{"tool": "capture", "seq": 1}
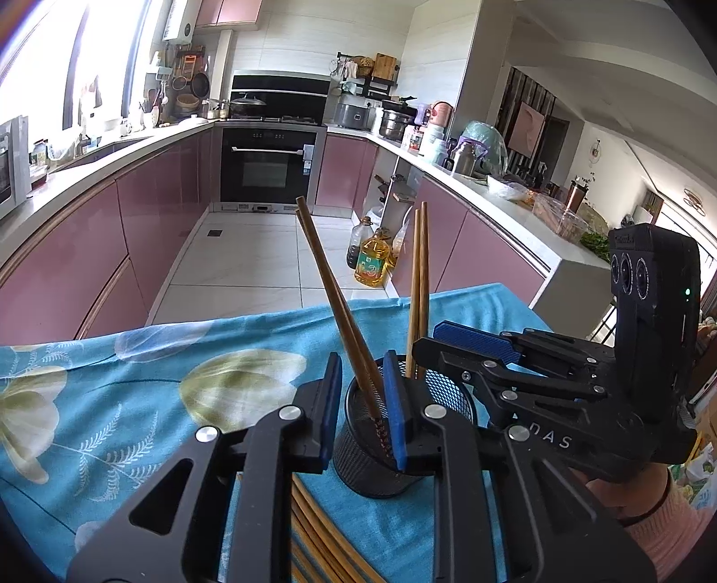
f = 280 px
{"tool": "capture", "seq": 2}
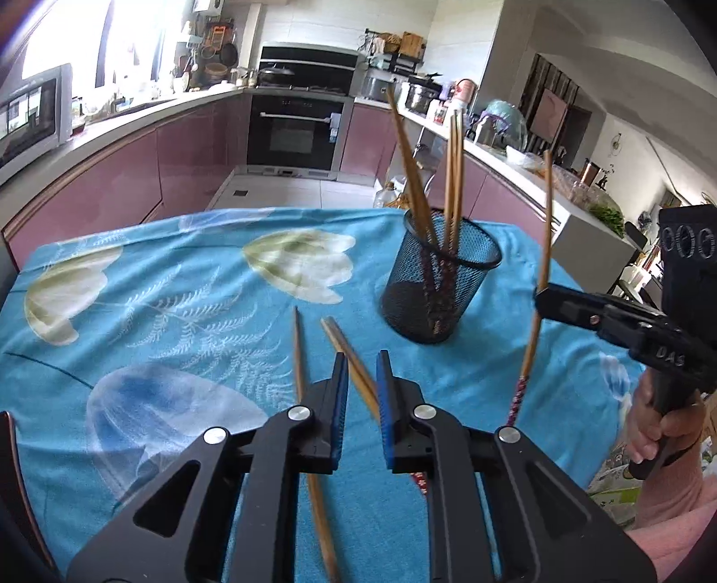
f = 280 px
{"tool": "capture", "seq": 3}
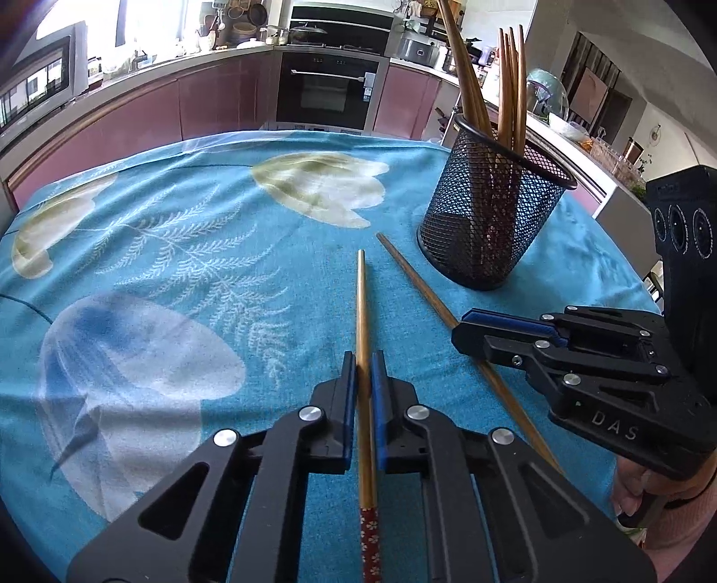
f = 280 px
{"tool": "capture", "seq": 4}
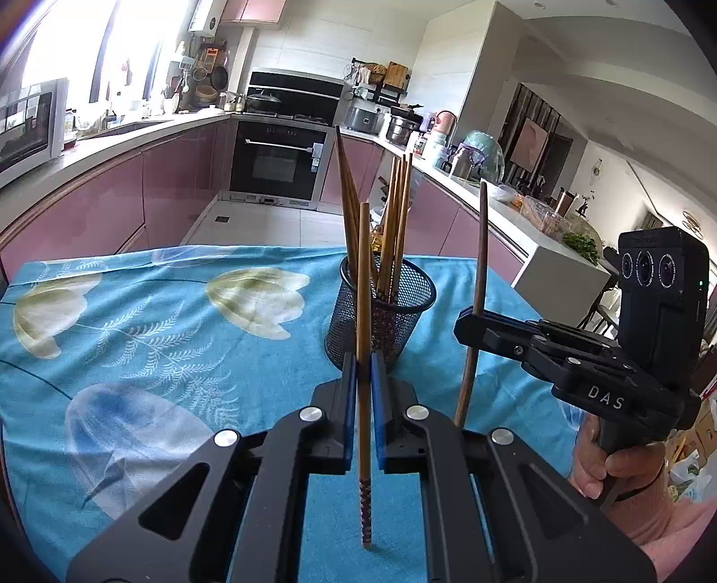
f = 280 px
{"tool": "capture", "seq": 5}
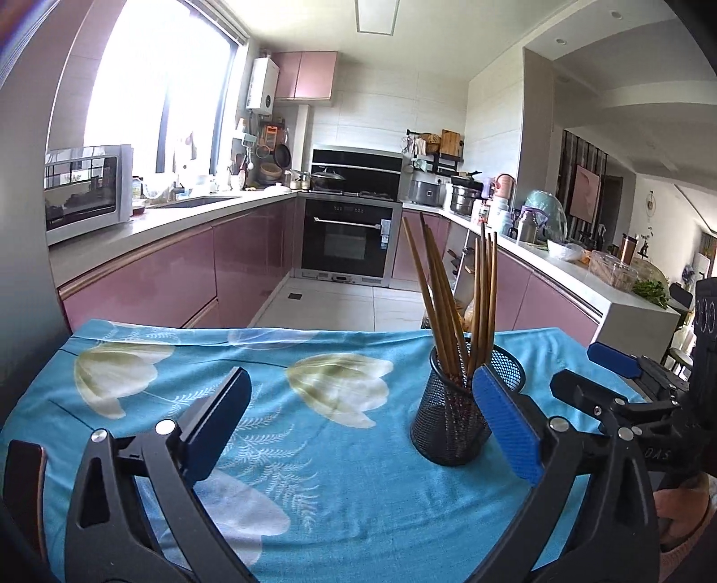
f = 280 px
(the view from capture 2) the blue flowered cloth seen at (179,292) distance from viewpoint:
0.23 m
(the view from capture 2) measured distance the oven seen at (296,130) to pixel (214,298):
2.25 m
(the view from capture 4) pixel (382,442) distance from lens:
0.07 m
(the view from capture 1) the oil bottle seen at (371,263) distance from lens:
1.62 m
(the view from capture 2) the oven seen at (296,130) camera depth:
1.99 m
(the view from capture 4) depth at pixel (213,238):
1.69 m
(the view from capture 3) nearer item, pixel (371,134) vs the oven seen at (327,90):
the oven seen at (327,90)
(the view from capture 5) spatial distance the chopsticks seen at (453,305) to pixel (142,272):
0.77 m
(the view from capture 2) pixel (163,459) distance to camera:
0.12 m
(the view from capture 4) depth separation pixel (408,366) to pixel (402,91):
2.01 m
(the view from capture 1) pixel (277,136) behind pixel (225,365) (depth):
1.60 m
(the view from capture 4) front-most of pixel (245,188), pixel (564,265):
pixel (564,265)
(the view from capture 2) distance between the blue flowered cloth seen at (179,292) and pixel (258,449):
0.22 m
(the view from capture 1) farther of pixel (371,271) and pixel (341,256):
pixel (341,256)
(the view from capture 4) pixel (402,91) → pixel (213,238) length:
2.32 m
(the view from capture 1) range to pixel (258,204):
2.19 m
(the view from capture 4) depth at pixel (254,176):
2.15 m
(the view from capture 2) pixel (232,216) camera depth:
0.32 m
